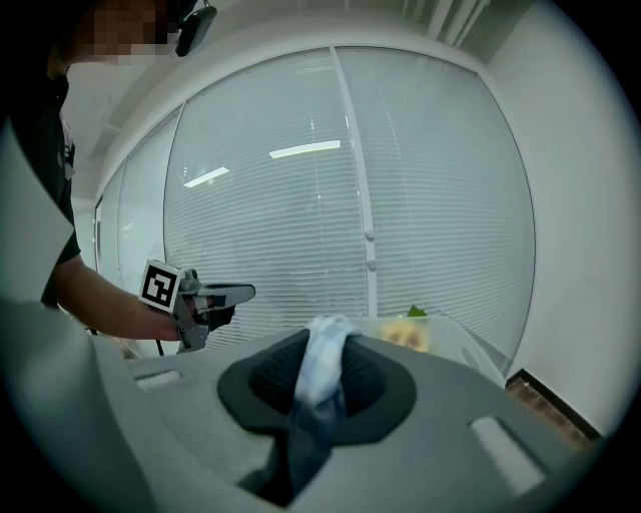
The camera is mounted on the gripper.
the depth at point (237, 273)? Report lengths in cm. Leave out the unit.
62.3
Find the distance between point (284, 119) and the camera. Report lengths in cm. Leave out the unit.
54.9
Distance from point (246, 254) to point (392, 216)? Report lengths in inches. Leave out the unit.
24.0
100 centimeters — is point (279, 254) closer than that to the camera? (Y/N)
Y
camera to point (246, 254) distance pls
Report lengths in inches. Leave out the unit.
24.1
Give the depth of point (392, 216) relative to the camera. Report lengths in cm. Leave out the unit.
52.9
